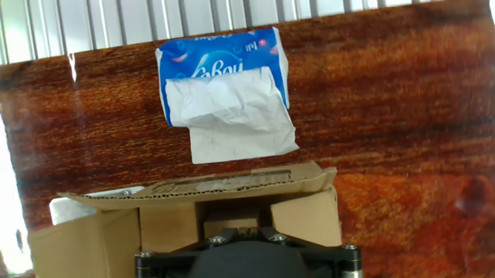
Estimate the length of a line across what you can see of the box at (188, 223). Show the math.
Physical span ~ 24.7 cm
Edges: (30, 243), (336, 205)
Span in the image = sqrt((336 - 30)**2 + (243 - 205)**2) = 308 px
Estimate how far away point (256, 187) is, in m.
0.25
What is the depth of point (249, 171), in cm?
42.9
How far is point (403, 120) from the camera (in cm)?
42.6
